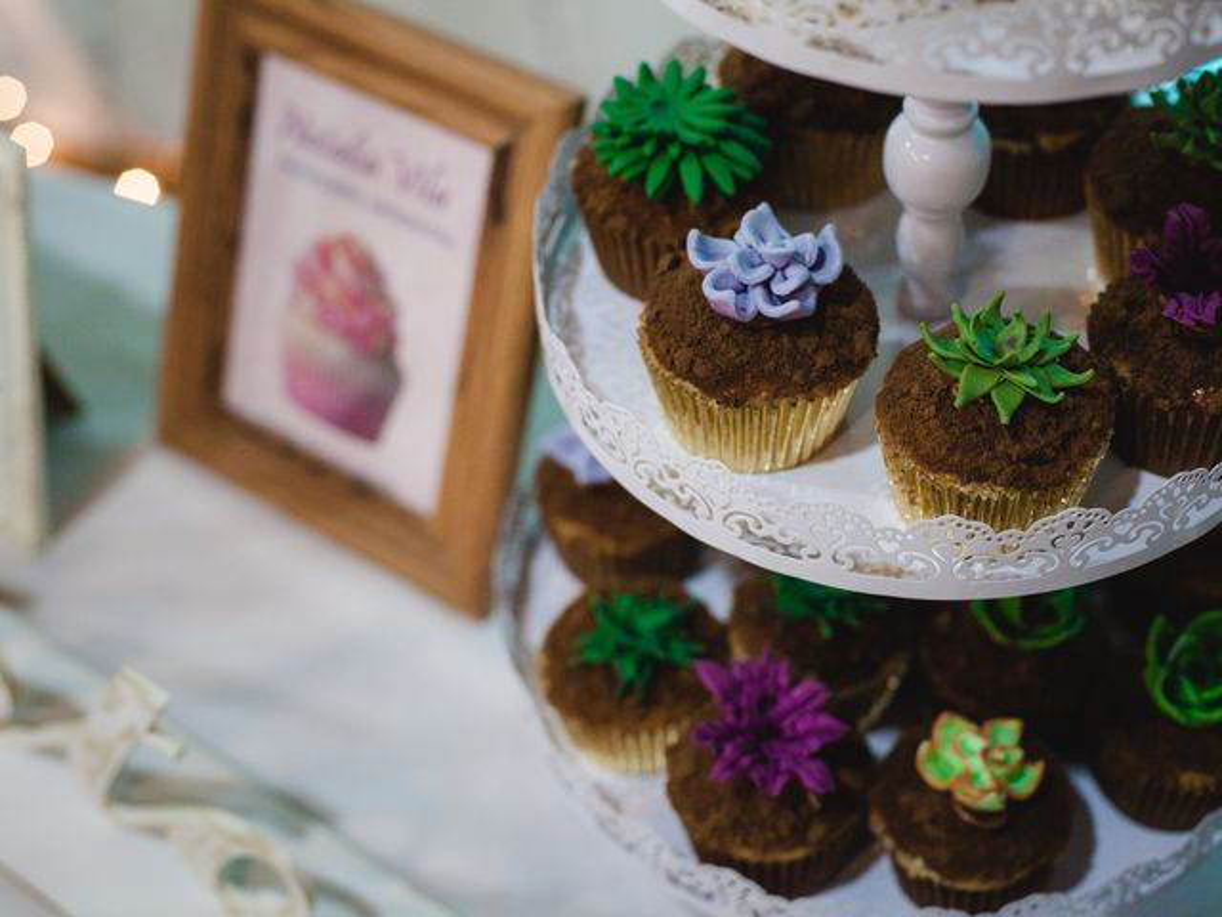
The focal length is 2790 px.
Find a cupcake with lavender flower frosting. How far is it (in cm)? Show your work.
Location: (758, 342)
Edges: (730, 467), (783, 228)
Size in pixels = sqrt((783 - 730)^2 + (467 - 228)^2) = 245 px
True size ≈ 7.2 cm
Depth = focal length * true size / size in pixels = 2790 * 7.2 / 245 = 82.0 cm
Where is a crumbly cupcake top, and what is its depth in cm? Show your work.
Location: (978, 413)
Edges: (875, 405), (1110, 428)
Size in pixels = sqrt((1110 - 875)^2 + (428 - 405)^2) = 236 px
True size ≈ 6.7 cm
Depth = focal length * true size / size in pixels = 2790 * 6.7 / 236 = 79.2 cm
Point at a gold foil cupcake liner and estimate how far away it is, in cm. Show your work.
Location: (978, 495)
Edges: (892, 488), (1079, 501)
Size in pixels = sqrt((1079 - 892)^2 + (501 - 488)^2) = 187 px
True size ≈ 5.4 cm
Depth = focal length * true size / size in pixels = 2790 * 5.4 / 187 = 80.6 cm
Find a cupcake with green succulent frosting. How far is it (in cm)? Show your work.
Location: (663, 169)
Edges: (604, 272), (713, 86)
Size in pixels = sqrt((713 - 604)^2 + (272 - 86)^2) = 216 px
True size ≈ 6.7 cm
Depth = focal length * true size / size in pixels = 2790 * 6.7 / 216 = 86.5 cm
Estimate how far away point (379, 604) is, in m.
1.06
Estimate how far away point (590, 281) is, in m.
0.90
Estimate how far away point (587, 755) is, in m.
0.95
